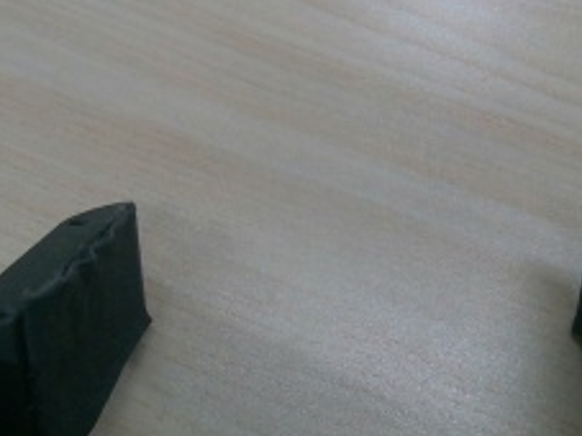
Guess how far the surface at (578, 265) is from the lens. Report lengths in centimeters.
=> ~11.0 cm
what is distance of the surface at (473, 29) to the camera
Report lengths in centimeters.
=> ~13.6 cm
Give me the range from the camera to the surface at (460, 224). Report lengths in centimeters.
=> ~11.4 cm
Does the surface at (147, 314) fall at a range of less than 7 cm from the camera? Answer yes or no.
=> no
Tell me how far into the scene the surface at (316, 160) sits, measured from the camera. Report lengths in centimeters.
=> ~12.2 cm
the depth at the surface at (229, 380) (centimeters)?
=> ~10.3 cm
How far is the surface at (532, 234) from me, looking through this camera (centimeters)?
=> ~11.3 cm
